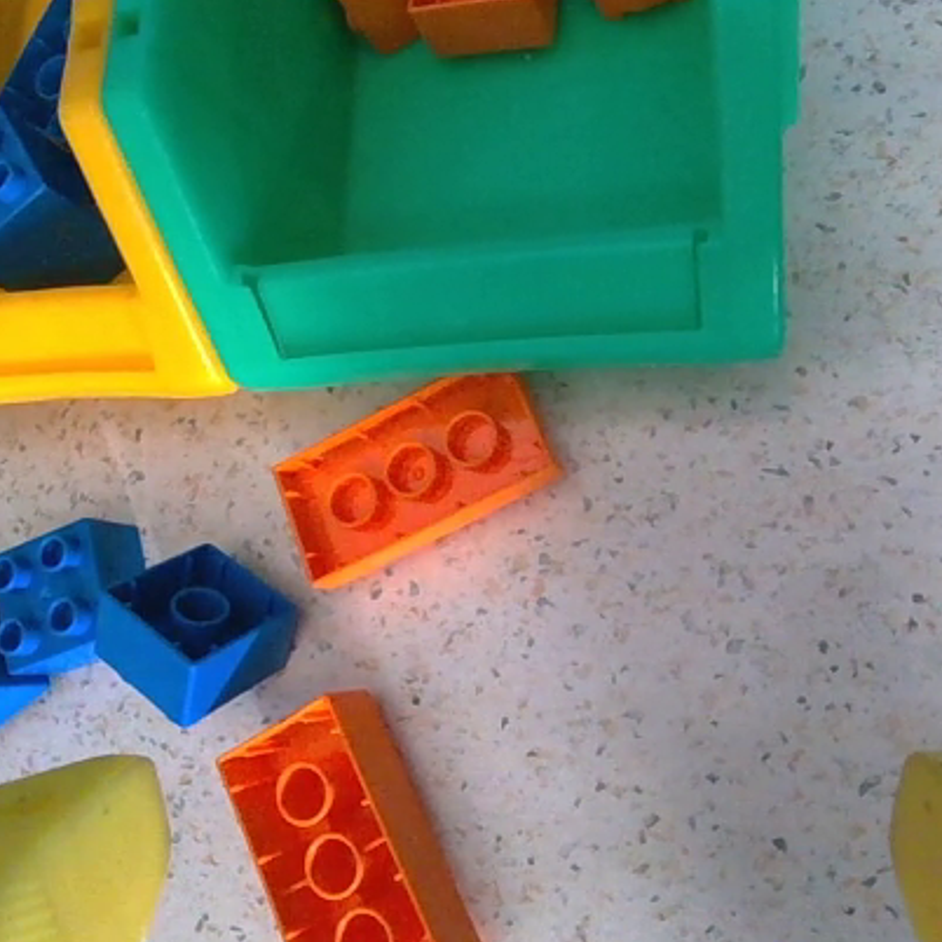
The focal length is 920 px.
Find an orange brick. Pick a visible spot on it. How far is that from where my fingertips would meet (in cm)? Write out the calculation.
Where the fingertips would meet: pixel (527, 802), depth ≈ 9.3 cm
Orange brick: pixel (373, 919), depth ≈ 18.6 cm
Ahead = object depth − fingertip depth = 18.6 − 9.3 = 9.3 cm
Right of the fingertips ≈ -3.0 cm
Down from the fingertips ≈ 5.9 cm
Straight-line distance = √(ahead² + right² + down²) = √(9.3² + (-3.0)² + 5.9²) = 11.4 cm
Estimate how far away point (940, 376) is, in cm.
19.1
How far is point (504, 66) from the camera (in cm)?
23.3
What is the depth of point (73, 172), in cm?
23.9
